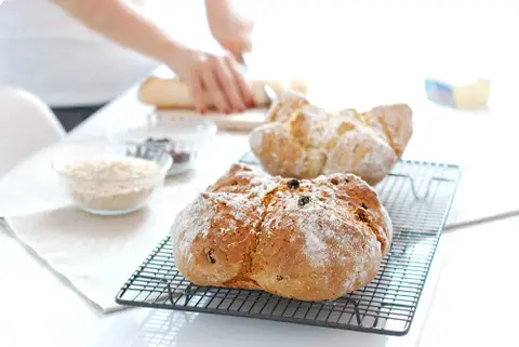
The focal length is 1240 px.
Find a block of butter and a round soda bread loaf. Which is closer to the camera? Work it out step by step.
Block of butter: pixel (458, 92), depth ≈ 182.0 cm
Round soda bread loaf: pixel (283, 234), depth ≈ 116.2 cm
Compare the depths: 116.2 < 182.0
Closer: round soda bread loaf
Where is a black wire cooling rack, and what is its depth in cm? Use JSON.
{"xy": [356, 309], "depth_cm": 114.0}
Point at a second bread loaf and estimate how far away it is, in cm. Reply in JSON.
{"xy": [330, 139], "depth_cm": 142.1}
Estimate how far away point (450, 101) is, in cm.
183.3
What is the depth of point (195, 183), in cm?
153.0
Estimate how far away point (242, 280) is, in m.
1.17
